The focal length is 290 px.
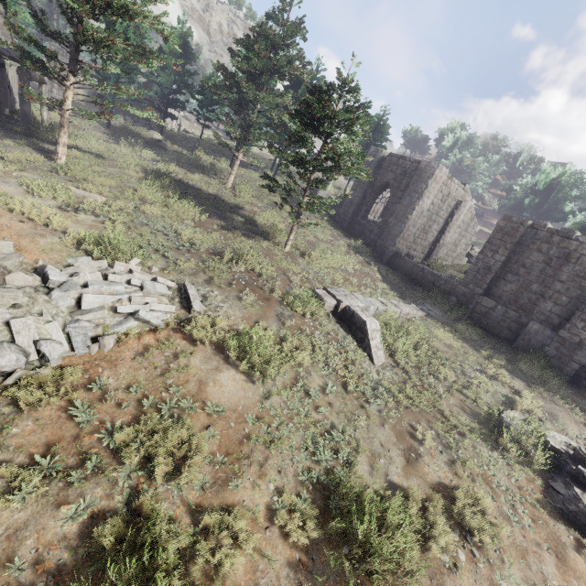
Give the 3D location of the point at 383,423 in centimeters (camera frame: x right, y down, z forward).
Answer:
(234, 339, 761)

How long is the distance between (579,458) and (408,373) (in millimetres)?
4674

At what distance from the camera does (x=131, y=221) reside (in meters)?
10.8

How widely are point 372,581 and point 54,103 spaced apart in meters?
17.2

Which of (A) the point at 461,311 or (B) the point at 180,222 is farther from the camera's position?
(A) the point at 461,311

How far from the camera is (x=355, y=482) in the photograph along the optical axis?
594 centimetres

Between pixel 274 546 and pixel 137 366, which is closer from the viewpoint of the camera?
pixel 274 546

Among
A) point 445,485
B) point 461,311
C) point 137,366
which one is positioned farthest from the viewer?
point 461,311

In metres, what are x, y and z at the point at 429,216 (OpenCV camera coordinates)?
(9.77, -5.46, 20.92)

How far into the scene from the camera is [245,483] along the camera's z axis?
4973 millimetres

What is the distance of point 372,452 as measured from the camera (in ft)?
22.0

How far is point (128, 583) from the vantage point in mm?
3271

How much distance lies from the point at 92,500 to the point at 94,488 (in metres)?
0.18

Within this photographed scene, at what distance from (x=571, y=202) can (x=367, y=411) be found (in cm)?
5993

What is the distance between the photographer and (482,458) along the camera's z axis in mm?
7629

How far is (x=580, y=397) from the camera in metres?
12.1

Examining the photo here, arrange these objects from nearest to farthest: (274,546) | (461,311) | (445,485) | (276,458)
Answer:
(274,546)
(276,458)
(445,485)
(461,311)

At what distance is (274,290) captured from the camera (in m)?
10.4

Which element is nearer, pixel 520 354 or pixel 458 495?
pixel 458 495

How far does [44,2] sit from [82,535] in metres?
80.9

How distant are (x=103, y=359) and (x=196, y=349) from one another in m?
1.84

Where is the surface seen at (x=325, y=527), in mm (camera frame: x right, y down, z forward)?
(543, 3920, 4891)

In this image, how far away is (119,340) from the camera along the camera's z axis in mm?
6379
